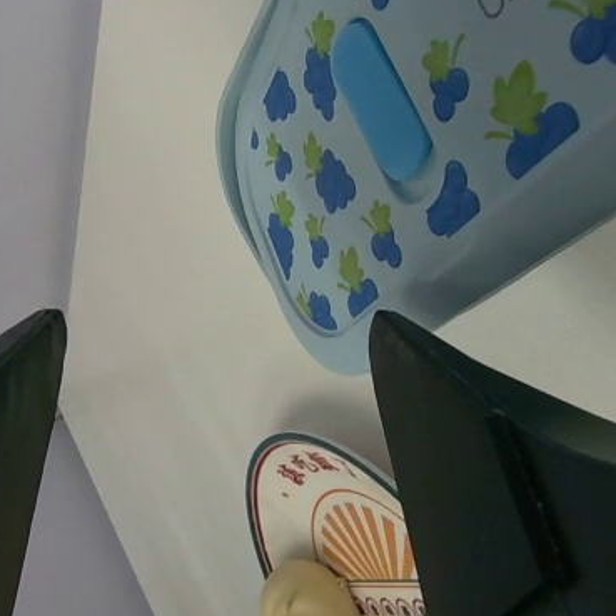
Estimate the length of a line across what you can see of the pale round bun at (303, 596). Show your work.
Actual span ≈ 4.6 cm
Edge pixels: (262, 596), (351, 596)
Span in pixels = 351 - 262 = 89 px
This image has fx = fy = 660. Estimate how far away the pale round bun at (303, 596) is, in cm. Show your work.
Depth = focal length × actual span / span in pixels = 660 × 4.6 / 89 = 34.1 cm
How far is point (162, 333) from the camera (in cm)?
46.9
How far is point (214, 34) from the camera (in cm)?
29.5
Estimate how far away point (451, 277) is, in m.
0.146
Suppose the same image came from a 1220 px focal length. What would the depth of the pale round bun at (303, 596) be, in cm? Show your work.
Depth = focal length × actual span / span in pixels = 1220 × 4.6 / 89 = 63.1 cm
